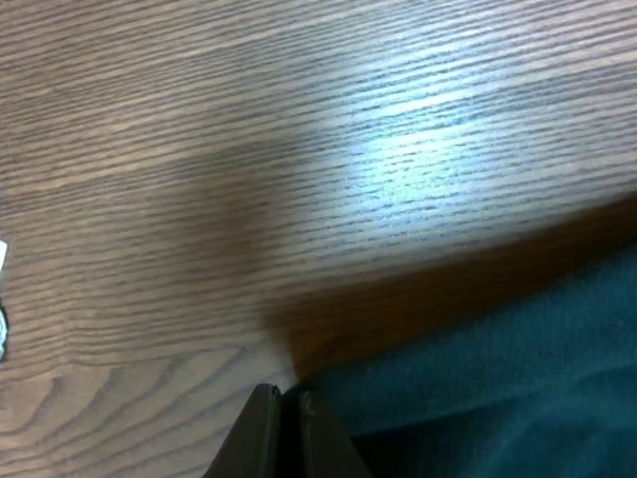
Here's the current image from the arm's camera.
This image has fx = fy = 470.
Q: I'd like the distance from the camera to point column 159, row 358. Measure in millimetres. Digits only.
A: 219
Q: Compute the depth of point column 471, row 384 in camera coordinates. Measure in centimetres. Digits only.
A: 21.2
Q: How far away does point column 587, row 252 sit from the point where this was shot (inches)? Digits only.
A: 8.3
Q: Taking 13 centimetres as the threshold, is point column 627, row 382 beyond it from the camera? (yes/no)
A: yes
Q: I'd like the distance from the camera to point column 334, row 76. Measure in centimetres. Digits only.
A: 20.1
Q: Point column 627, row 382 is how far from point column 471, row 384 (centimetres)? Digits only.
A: 7.1
